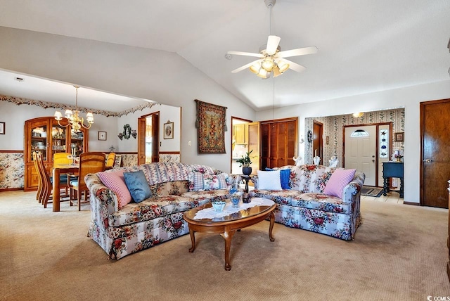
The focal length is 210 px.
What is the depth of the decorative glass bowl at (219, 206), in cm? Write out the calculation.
Endpoints: (211, 204), (226, 204)
Real size ≈ 15.4 cm
Size in pixels = 226 − 211 = 15 px
Distance from the camera = focal length × real size ÷ size in pixels = 210 × 15.4 ÷ 15 = 215.6 cm
